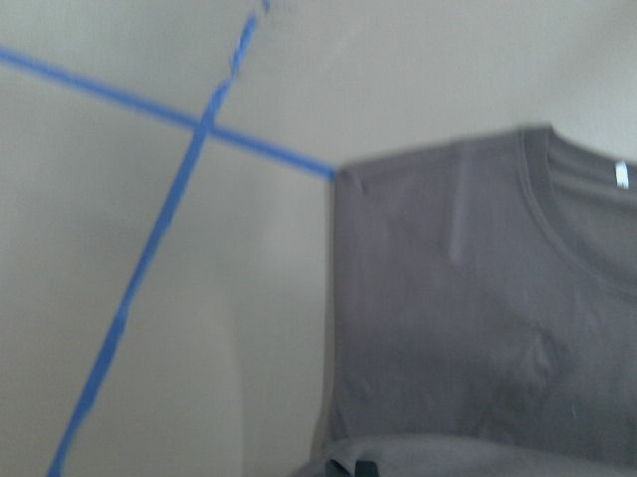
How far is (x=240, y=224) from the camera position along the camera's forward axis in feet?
1.062

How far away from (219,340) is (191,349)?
1.9 cm

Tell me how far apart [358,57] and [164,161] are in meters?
0.167

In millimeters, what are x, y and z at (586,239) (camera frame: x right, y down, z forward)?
(196, -1, 338)

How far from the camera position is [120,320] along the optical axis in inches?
11.97

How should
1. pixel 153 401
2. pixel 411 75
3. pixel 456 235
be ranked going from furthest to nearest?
pixel 411 75 → pixel 456 235 → pixel 153 401

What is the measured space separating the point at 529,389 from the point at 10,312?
346mm

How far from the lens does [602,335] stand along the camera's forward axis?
12.71 inches

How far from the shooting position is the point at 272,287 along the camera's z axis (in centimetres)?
31.6

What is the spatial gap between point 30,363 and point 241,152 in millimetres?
196

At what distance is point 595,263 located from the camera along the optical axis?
1.097 feet

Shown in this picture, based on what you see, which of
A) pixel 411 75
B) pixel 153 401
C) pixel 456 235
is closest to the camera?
pixel 153 401

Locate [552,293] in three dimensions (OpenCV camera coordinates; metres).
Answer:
(0.165, 0.037, 0.327)

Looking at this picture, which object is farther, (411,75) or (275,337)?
(411,75)

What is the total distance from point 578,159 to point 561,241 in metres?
0.068

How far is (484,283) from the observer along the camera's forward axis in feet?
1.069

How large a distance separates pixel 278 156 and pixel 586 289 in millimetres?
241

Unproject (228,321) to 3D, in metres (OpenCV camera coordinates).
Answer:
(-0.060, 0.054, 0.309)

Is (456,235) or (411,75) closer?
(456,235)

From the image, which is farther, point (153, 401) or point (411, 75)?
point (411, 75)

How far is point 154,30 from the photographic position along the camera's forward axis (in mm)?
350

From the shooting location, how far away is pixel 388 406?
0.305 m

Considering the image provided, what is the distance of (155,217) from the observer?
32.0 cm
